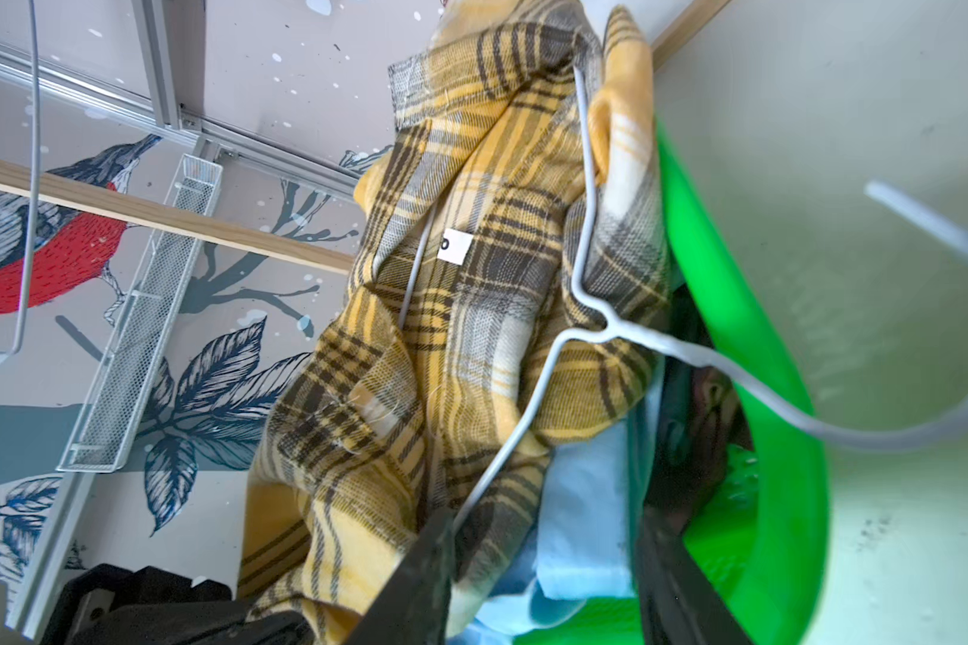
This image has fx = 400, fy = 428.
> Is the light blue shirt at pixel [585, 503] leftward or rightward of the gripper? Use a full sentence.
From the hand's current position, the light blue shirt at pixel [585, 503] is to the right.
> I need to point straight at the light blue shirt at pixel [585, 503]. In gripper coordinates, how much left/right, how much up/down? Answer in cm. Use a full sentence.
To center the light blue shirt at pixel [585, 503] on the tool axis, the gripper moves 1.6 cm to the right and 4.5 cm down.
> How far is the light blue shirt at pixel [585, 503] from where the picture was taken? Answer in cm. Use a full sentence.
The depth of the light blue shirt at pixel [585, 503] is 15.3 cm.
